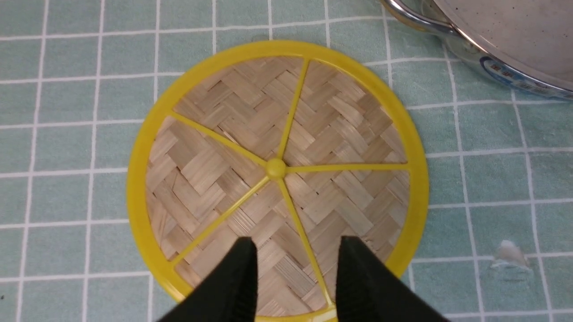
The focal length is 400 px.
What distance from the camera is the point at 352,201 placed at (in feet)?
0.919

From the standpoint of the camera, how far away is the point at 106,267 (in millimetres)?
298

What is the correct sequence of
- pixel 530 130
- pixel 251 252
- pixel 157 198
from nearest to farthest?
pixel 251 252, pixel 157 198, pixel 530 130

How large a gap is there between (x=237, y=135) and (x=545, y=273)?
24.5 centimetres

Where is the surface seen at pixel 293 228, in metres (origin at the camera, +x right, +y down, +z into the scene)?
(0.004, 0.042, 0.273)

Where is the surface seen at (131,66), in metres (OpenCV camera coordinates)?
(-0.129, -0.082, 0.333)

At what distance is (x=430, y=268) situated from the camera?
296 millimetres

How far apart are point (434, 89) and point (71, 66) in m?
0.295

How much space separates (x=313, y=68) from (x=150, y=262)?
0.609ft

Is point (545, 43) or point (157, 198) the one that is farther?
point (545, 43)

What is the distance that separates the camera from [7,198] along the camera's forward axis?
309 mm

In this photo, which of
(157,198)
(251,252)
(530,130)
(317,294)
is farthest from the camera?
(530,130)

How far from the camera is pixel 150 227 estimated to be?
28.8 cm

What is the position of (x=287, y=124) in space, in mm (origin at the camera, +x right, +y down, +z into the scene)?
(-1, -30, 289)

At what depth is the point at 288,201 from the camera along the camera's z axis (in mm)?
274

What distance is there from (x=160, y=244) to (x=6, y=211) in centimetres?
12.8

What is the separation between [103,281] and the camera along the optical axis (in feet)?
0.971

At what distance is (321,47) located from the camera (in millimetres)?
318

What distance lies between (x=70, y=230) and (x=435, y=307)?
0.899 feet

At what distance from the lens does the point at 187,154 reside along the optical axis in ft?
0.957

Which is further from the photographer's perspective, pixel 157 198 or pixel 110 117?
pixel 110 117

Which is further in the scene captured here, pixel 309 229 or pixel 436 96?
pixel 436 96

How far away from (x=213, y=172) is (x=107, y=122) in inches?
4.17
